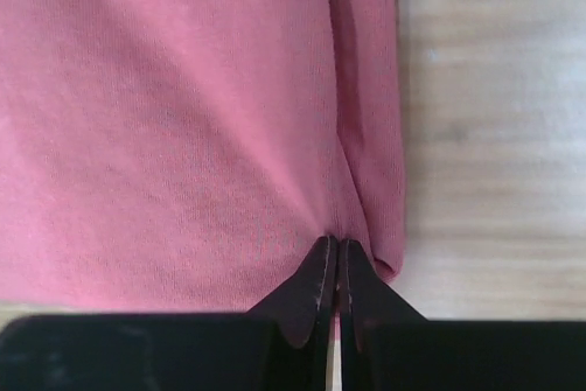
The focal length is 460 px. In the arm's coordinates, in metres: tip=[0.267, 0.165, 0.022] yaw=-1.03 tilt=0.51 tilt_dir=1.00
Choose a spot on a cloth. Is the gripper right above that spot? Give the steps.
Cloth: at (185, 85)
Spot straight below the gripper: (343, 239)
Error right in the picture: about -0.050 m
Error up in the picture: about 0.050 m
Picture right, in the arm's axes = (cos(yaw), sin(yaw)) = (cos(-1.03), sin(-1.03)) = (0.515, -0.857)
Picture up, in the arm's axes = (-sin(yaw), cos(yaw)) = (0.857, 0.515)
Move = error right * picture right + error up * picture up = -0.050 * (0.515, -0.857) + 0.050 * (0.857, 0.515) = (0.017, 0.069) m
New position = tip + move = (0.267, 0.165) + (0.017, 0.069) = (0.284, 0.234) m
Distance to move = sqrt(0.017^2 + 0.069^2) = 0.071 m
Lined up (within 0.02 m)? 0.071 >= 0.02, so no
